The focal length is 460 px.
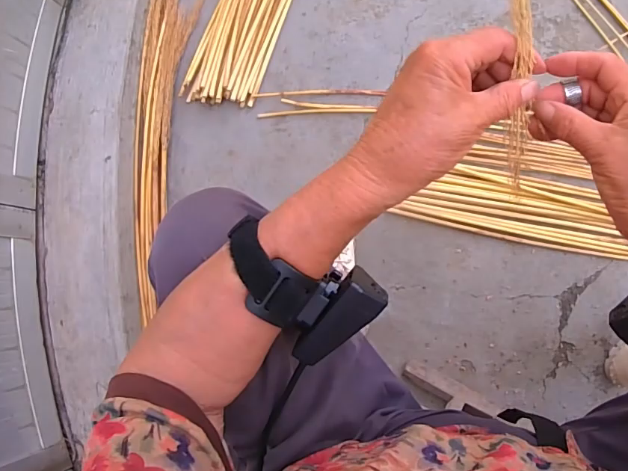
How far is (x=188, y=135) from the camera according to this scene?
850 millimetres

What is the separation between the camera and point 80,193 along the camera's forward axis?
0.831 metres

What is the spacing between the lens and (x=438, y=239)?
27.42 inches

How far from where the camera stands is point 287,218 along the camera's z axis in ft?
0.844

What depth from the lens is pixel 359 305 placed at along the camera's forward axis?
11.41 inches

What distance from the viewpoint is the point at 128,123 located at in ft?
2.739

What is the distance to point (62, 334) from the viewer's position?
0.848 metres

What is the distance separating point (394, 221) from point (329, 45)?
0.336m

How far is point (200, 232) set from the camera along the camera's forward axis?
1.105 feet

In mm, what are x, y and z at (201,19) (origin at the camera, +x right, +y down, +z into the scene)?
(-256, -429, 859)

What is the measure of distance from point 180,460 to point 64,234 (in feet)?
2.510

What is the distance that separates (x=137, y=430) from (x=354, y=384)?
0.213m

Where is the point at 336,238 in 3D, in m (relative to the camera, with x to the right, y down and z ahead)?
(0.012, 0.001, 0.255)

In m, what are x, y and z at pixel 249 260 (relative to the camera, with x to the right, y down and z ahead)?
(-0.037, 0.014, 0.262)

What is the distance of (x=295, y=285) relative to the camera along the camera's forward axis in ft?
0.857

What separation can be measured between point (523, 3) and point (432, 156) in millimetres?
104
